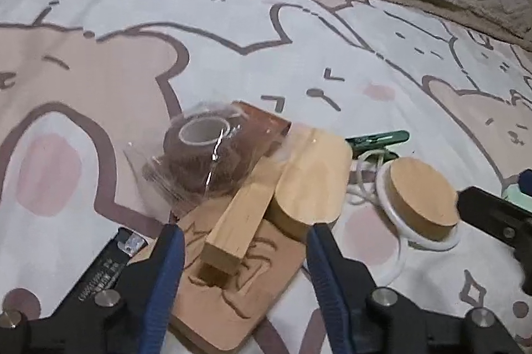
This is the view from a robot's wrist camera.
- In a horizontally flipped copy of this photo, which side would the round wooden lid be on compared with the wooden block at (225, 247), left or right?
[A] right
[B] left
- B
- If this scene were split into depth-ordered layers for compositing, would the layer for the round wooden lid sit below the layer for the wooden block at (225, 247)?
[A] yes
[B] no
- A
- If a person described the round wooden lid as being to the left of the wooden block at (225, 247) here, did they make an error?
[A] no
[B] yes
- B
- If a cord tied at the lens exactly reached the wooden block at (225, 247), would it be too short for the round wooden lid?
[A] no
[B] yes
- B
